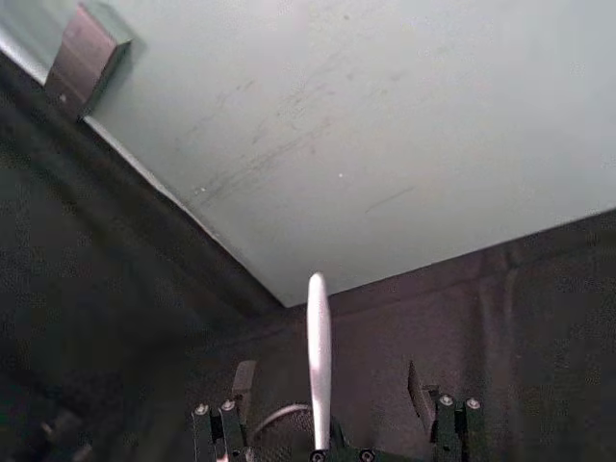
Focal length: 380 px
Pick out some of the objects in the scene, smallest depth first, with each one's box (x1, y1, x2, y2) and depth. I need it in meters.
black curtain: [123, 212, 616, 462]; 0.285 m
brown metal block: [44, 4, 131, 120]; 0.685 m
black curtain: [0, 55, 282, 423]; 0.879 m

